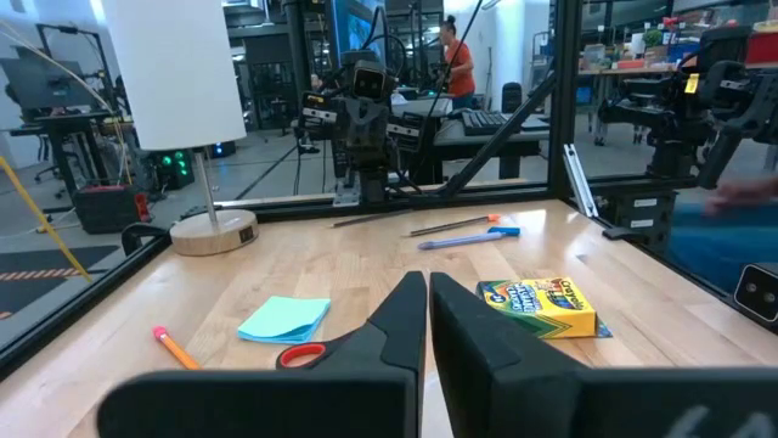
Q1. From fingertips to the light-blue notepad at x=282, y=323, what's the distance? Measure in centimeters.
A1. 34.4

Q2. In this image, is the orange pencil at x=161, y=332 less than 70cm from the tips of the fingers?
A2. yes

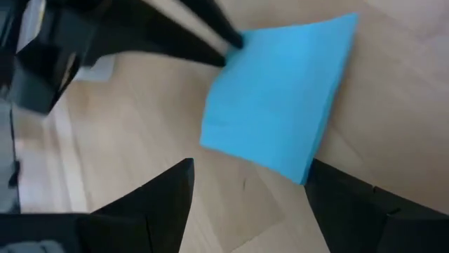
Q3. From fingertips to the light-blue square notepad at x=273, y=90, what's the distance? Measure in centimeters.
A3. 4.5

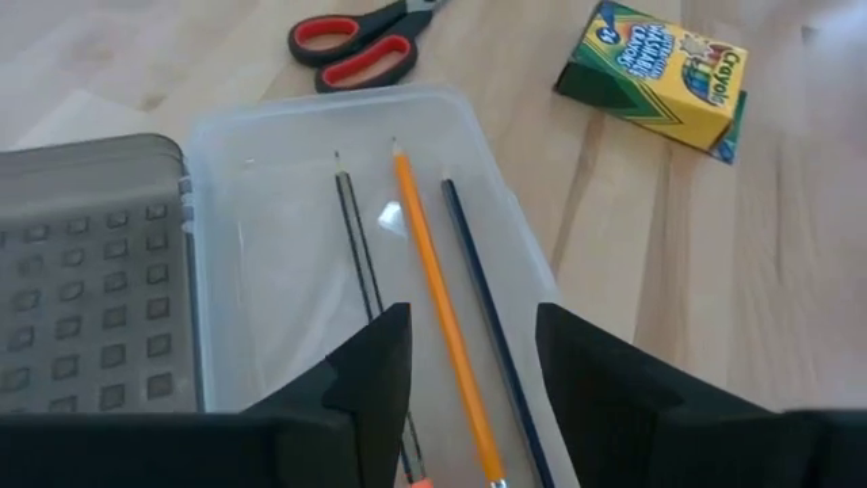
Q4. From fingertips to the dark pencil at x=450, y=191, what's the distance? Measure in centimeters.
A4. 13.0

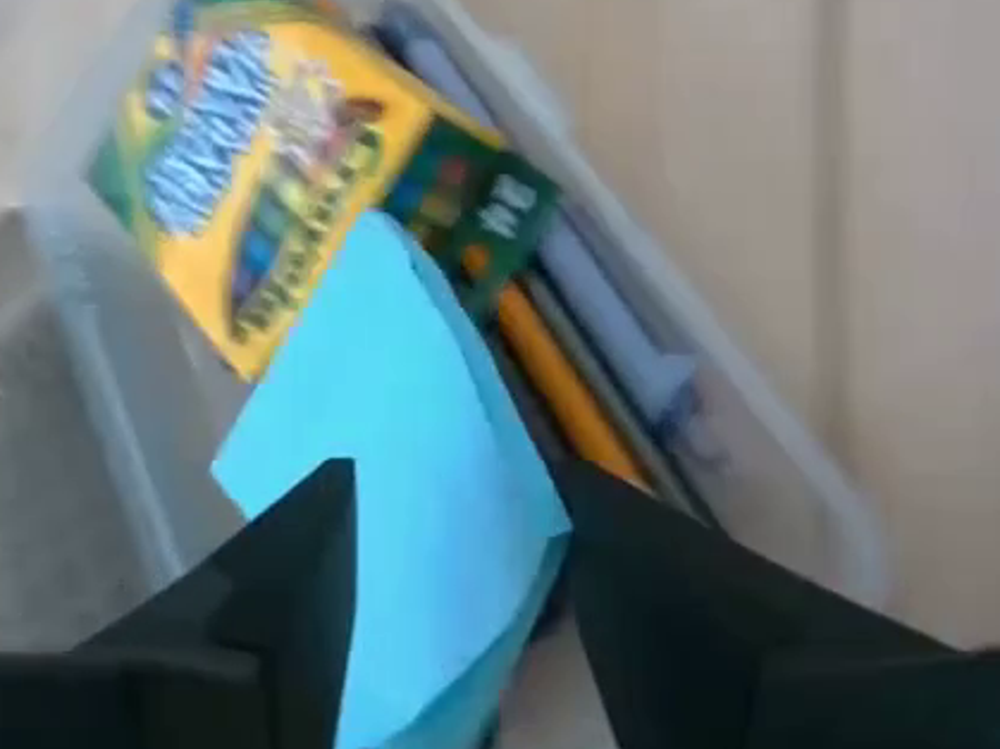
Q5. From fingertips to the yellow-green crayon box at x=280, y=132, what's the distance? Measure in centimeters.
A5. 9.4

